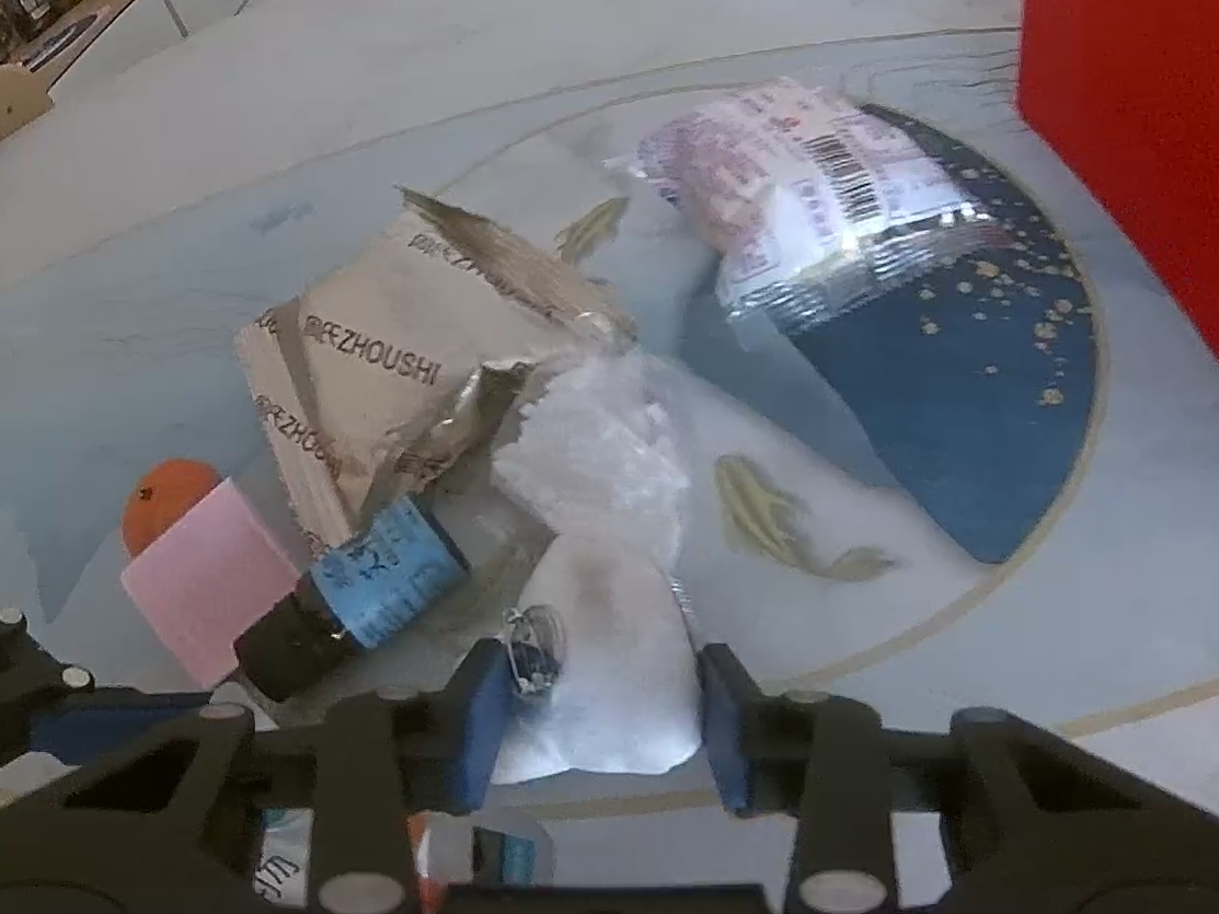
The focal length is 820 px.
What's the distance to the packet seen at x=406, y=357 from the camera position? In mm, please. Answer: 212 mm.
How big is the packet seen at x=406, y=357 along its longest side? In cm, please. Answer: 9.8 cm.
